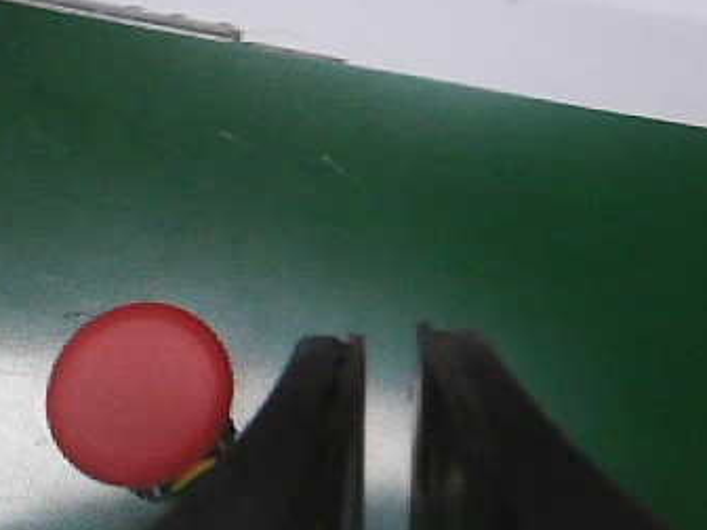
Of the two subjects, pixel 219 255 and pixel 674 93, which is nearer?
pixel 219 255

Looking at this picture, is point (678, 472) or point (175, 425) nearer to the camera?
point (175, 425)

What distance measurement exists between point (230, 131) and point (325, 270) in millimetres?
50

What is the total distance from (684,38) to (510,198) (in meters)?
0.143

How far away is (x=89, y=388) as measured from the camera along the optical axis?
20.7cm

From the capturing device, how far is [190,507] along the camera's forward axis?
8.2 centimetres

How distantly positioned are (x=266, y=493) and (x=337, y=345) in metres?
0.031

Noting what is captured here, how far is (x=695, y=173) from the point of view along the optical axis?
31.9 centimetres

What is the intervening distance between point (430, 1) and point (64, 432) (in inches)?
9.70

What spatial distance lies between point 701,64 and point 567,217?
0.435 feet

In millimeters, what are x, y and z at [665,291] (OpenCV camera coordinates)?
(95, 8, 312)

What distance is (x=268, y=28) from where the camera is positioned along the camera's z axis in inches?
15.13

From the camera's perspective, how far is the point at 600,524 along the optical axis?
7.8 cm

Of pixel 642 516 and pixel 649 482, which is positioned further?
pixel 649 482

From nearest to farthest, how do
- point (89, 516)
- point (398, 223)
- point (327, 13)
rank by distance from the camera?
1. point (89, 516)
2. point (398, 223)
3. point (327, 13)

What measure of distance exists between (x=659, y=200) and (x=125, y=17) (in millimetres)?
172

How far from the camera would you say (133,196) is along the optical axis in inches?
11.77

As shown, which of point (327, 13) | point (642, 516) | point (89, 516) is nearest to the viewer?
point (642, 516)

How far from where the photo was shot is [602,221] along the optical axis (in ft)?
1.029

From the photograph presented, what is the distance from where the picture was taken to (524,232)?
0.311 m

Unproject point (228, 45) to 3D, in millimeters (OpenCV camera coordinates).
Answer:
(-38, -66, 309)

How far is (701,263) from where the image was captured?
1.033 feet

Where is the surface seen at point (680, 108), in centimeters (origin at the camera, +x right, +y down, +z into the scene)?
(12.8, -6.1, 39.7)
